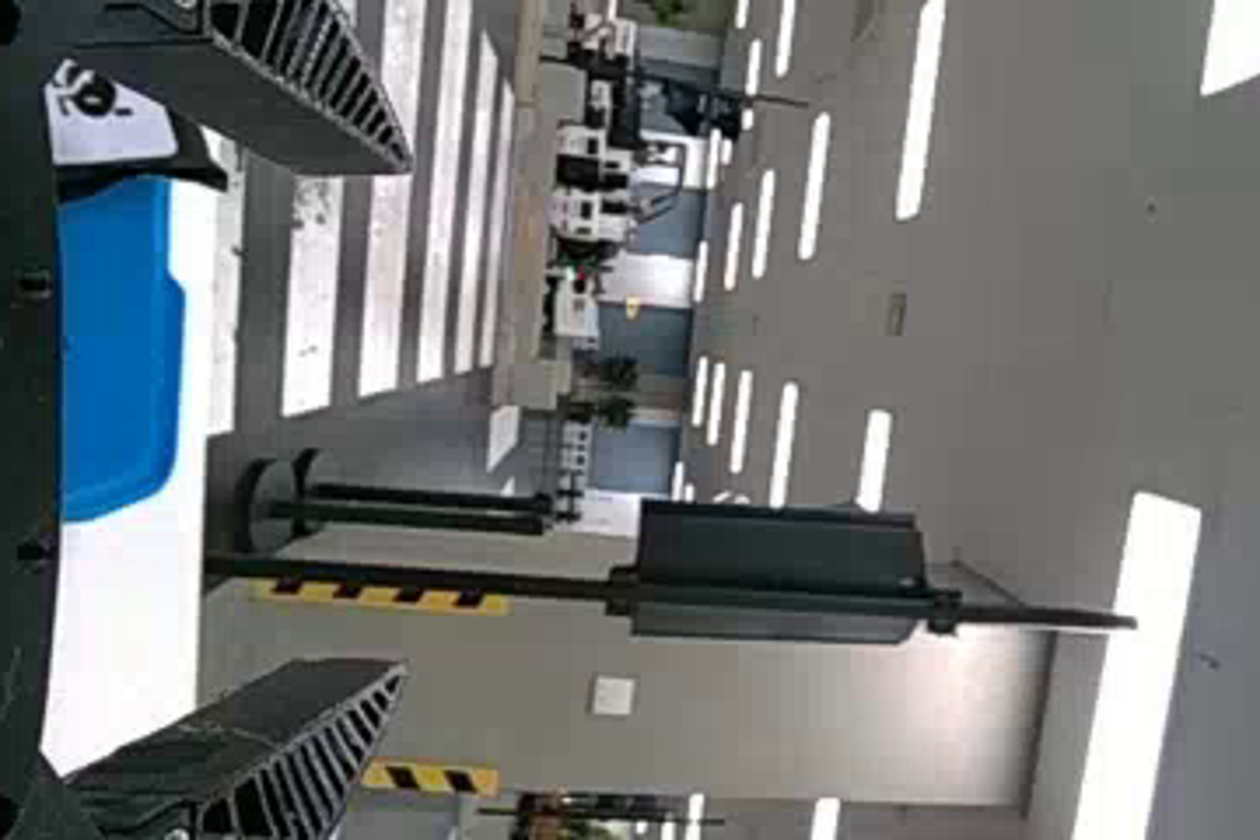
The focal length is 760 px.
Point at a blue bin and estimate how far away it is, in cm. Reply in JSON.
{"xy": [120, 292], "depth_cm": 40.3}
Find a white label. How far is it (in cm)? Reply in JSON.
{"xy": [110, 127], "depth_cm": 38.1}
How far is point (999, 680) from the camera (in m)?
2.636
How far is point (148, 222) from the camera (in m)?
0.403
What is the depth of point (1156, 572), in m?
2.194
